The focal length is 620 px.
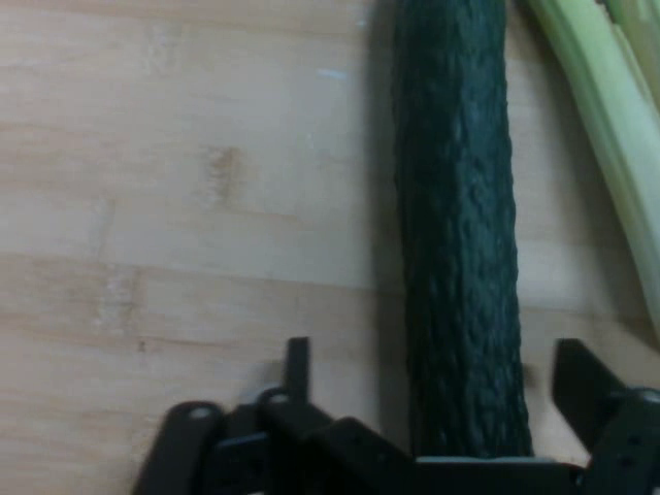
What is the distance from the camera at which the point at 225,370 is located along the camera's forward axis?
0.21 metres

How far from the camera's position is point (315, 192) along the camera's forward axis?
0.741 ft

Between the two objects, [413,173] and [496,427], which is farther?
[413,173]

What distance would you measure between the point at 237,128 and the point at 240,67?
0.03 m

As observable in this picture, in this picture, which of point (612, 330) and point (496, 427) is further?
point (612, 330)

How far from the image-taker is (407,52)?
0.695 ft

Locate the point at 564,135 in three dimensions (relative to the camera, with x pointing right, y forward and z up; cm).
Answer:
(8.8, 23.6, 4.2)

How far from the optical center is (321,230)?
0.22 metres

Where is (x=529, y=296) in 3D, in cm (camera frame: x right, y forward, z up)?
(6.9, 21.8, -1.7)

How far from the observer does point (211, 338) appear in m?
0.21

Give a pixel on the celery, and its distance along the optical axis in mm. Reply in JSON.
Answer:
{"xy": [608, 124], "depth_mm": 214}

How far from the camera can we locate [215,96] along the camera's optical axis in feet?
0.77

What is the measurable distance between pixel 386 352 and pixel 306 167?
0.07 metres

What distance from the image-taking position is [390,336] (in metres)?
0.21

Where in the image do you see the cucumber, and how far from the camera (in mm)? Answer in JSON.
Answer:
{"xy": [459, 237], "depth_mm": 186}

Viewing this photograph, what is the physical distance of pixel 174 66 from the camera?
23.7 cm

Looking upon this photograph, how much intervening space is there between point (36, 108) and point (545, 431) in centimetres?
21.1

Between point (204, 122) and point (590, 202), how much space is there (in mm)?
144

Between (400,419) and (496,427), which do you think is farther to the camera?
(400,419)
